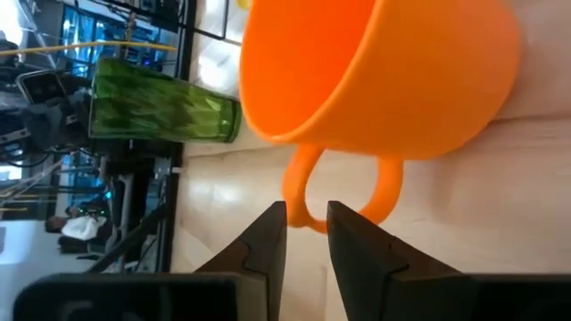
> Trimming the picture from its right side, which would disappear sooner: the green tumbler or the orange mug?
The orange mug
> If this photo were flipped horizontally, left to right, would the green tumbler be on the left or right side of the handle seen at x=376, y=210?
Right
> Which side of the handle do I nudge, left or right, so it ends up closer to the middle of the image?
Right
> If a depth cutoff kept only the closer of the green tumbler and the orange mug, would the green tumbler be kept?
No
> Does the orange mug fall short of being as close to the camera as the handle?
No
